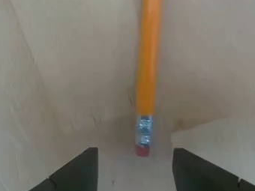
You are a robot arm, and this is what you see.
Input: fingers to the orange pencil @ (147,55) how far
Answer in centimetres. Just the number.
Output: 4.7
